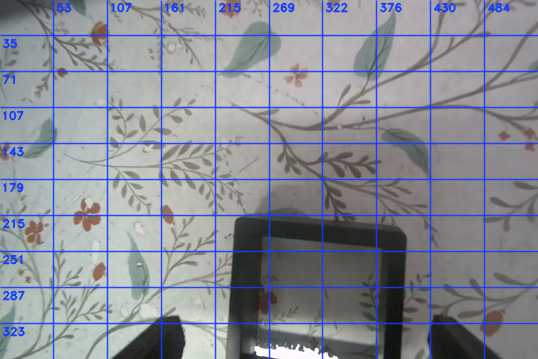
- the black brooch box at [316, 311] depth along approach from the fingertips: 3 cm
